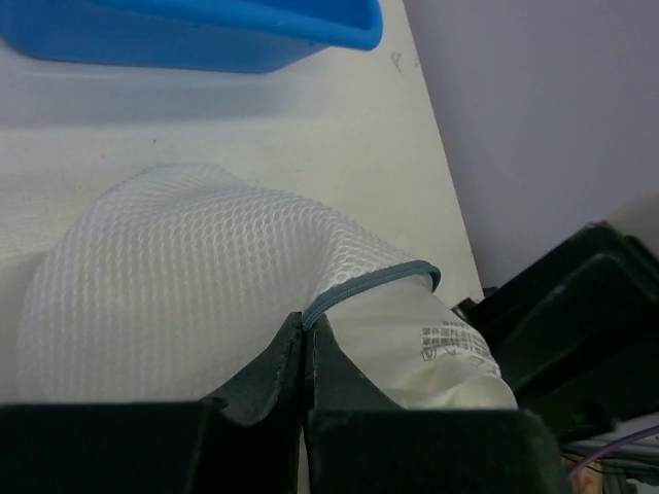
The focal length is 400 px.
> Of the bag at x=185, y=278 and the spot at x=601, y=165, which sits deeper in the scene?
The spot at x=601, y=165
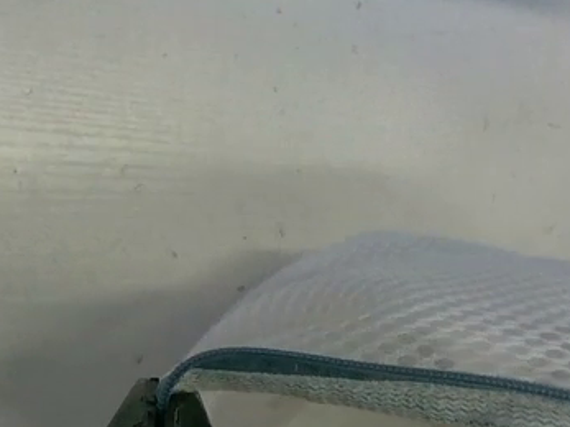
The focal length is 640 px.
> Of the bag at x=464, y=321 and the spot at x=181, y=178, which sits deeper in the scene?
The spot at x=181, y=178
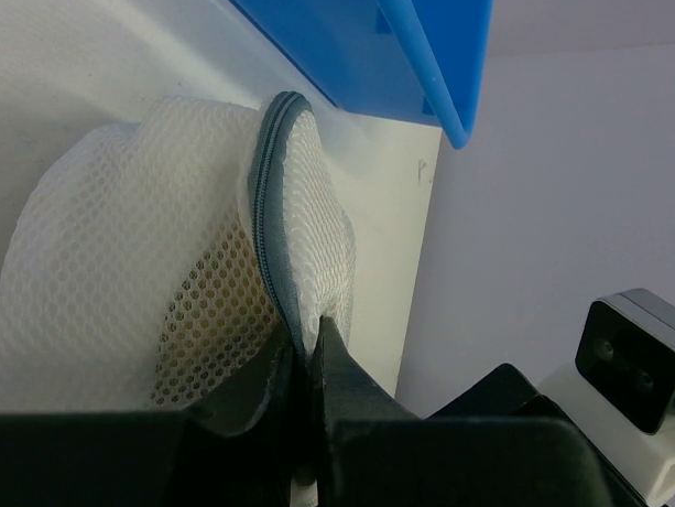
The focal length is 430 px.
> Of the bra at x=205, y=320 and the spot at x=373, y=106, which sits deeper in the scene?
The spot at x=373, y=106
